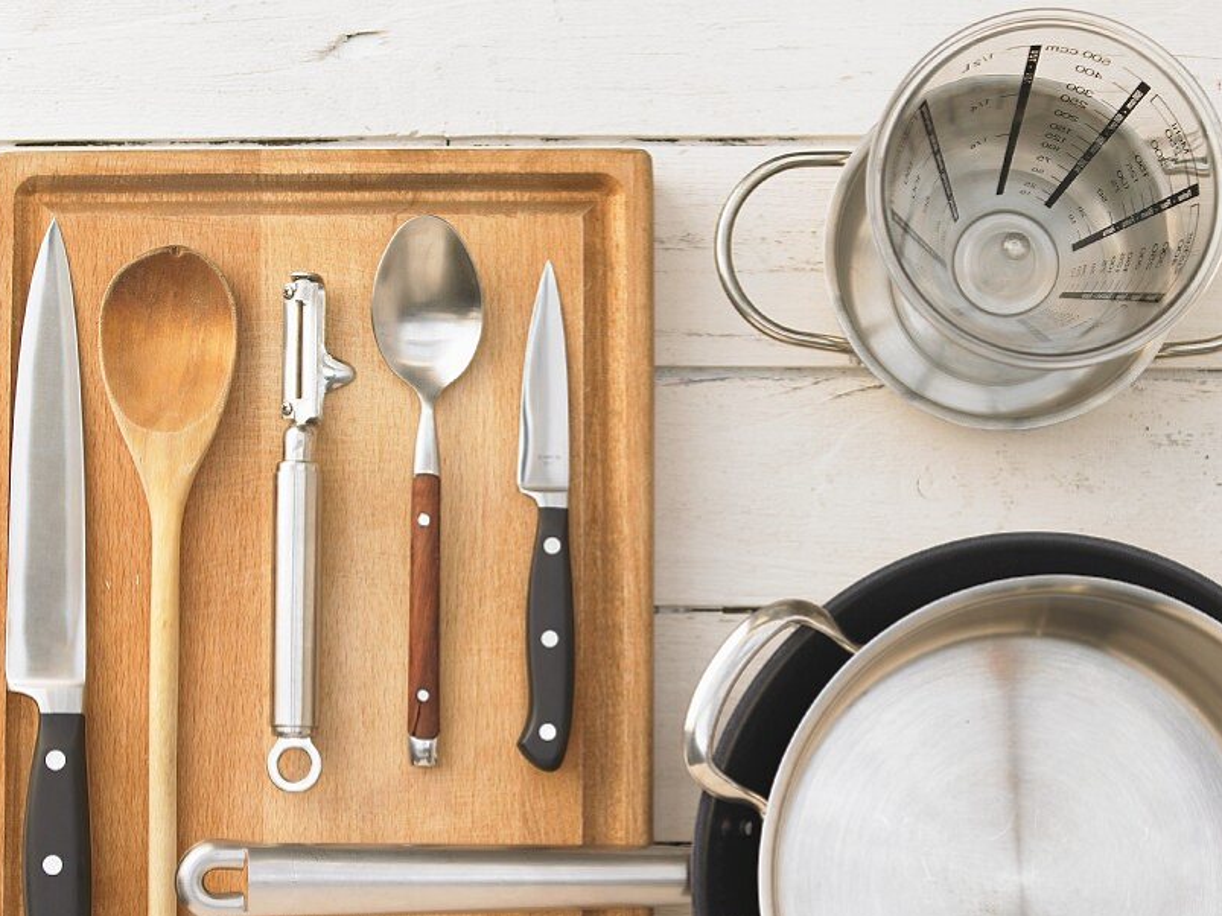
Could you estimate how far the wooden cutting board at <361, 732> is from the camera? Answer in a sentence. The camera is 73.8 cm from the wooden cutting board at <361, 732>.
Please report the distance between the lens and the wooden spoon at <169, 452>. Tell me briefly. Roughly 73.1 cm from the viewpoint.
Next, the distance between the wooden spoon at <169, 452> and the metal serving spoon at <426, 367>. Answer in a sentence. That's roughly 11.1 cm.
